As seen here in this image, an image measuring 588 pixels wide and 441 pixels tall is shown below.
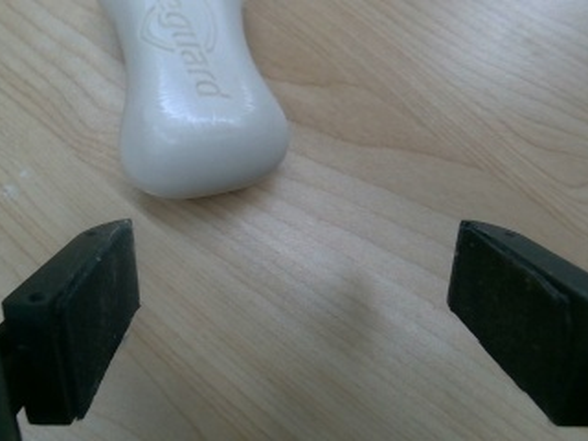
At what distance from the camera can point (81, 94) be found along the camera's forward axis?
137 millimetres

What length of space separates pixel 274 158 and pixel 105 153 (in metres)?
0.060

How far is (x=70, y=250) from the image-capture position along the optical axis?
76 mm

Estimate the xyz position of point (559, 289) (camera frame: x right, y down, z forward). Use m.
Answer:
(0.045, 0.012, 0.071)

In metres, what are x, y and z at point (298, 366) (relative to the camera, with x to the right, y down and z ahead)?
(0.001, 0.045, 0.124)

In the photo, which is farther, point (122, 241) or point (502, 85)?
point (502, 85)

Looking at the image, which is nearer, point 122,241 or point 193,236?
point 122,241

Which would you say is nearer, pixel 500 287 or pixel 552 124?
pixel 500 287

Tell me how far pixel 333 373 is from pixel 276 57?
0.114 meters

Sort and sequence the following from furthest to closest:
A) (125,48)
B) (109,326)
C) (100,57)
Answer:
(100,57) → (125,48) → (109,326)

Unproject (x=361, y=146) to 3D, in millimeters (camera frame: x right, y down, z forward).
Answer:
(24, -27, 147)

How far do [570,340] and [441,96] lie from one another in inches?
4.38

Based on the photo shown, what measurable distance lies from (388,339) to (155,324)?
0.243ft

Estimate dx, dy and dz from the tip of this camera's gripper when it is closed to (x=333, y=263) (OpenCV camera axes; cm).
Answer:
(1.3, 0.8, 2.1)

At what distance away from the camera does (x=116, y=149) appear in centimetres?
13.3

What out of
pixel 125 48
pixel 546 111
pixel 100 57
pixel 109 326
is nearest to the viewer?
pixel 109 326

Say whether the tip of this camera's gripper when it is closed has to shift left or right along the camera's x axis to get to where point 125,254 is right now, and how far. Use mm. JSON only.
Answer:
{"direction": "left", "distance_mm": 38}

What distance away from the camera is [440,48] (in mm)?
162

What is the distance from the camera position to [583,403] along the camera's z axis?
70 millimetres

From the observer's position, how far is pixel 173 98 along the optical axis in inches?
4.26

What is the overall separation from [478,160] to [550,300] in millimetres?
91

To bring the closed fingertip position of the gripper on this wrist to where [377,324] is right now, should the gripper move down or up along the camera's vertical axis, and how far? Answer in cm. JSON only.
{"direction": "down", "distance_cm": 2.7}

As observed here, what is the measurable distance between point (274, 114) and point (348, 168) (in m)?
0.037

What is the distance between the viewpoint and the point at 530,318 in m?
0.076

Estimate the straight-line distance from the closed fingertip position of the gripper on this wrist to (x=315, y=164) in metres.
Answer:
0.040

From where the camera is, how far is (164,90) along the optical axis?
0.109 metres

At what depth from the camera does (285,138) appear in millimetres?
122
